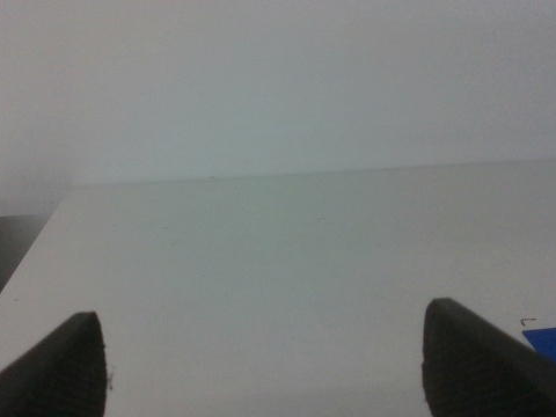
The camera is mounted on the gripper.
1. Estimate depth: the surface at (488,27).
58.9 centimeters
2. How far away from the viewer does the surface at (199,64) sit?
58.4 centimeters
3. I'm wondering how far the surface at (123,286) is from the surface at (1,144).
29.2 centimeters
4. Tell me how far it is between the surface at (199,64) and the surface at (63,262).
26.0 centimeters
